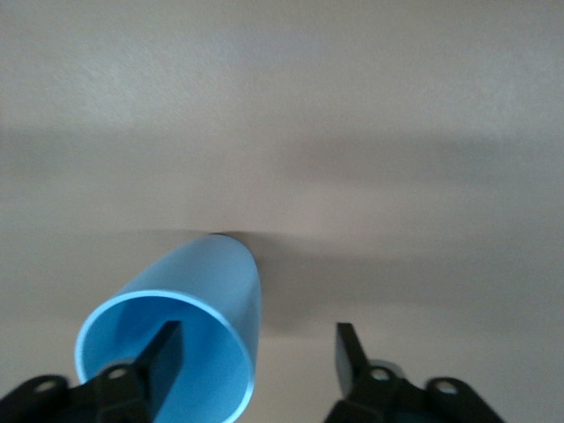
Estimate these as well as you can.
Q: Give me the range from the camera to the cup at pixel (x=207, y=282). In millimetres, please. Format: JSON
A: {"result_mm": 150}
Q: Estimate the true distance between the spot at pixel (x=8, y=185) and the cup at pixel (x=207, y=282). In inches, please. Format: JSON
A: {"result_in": 7.3}
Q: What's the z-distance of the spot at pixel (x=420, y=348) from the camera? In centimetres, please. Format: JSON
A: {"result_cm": 25.6}
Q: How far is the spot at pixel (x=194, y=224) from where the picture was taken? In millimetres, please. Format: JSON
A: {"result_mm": 236}
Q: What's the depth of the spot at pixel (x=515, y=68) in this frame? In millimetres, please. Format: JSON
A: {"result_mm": 199}
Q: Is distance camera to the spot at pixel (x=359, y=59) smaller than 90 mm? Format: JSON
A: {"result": false}
